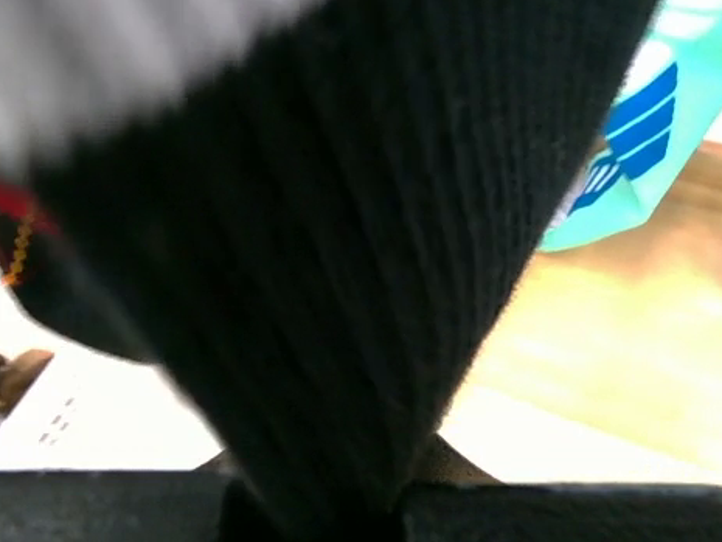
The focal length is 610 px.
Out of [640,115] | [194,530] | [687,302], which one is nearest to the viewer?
[194,530]

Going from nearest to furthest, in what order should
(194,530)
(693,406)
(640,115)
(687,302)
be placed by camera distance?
(194,530) < (640,115) < (693,406) < (687,302)

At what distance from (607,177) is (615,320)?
0.095 m

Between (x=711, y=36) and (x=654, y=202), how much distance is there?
0.090m

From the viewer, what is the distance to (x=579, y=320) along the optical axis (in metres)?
0.379

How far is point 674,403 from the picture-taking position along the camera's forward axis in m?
0.343

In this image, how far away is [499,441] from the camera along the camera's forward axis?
1.066 feet

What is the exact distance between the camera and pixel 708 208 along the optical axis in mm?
416

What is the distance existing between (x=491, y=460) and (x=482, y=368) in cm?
5.5

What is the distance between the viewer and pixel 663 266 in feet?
1.299

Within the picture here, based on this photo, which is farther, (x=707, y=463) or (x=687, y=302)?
(x=687, y=302)

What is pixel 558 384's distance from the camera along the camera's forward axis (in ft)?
1.172

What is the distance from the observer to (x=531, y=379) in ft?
1.182

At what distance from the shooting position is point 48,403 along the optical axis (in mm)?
273

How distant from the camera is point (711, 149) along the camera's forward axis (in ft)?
1.275

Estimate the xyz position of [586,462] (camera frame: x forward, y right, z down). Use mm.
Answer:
(295, 110, 93)

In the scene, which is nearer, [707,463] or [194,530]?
[194,530]

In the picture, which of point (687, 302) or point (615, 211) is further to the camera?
point (687, 302)

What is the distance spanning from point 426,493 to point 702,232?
1.433 feet

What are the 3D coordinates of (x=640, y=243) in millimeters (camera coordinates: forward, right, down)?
(408, 188, -19)

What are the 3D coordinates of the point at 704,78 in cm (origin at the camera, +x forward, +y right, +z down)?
(29.8, 16.9, -9.5)

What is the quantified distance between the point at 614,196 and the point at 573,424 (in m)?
0.132

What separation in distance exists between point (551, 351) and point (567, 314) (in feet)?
0.096
